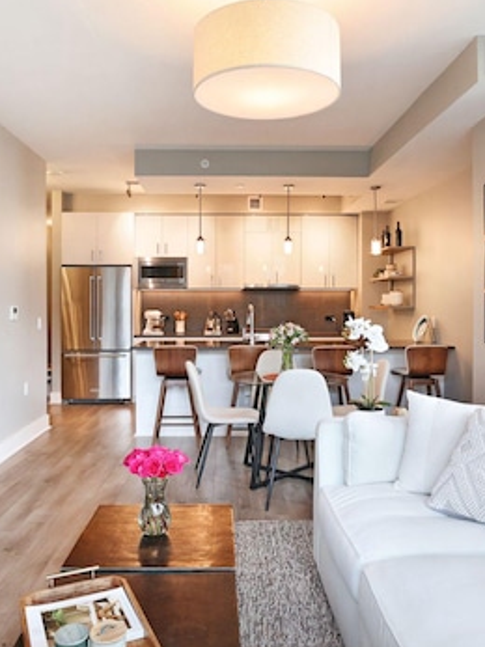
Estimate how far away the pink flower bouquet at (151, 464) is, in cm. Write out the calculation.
Opposite edges: (122, 462), (188, 461)
Actual size ~ 23.4 cm
Size in the image = sqrt((188 - 122)**2 + (462 - 461)**2) = 66 px
Focal length ~ 560 px
Distance = focal length * actual size / size in the image = 560 * 23.4 / 66 = 198.5 cm
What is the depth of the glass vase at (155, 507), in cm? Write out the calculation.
Opposite edges: (154, 477), (153, 538)
Actual size ~ 21.8 cm
Size in the image = sqrt((154 - 153)**2 + (538 - 477)**2) = 61 px
Distance = focal length * actual size / size in the image = 560 * 21.8 / 61 = 200.1 cm
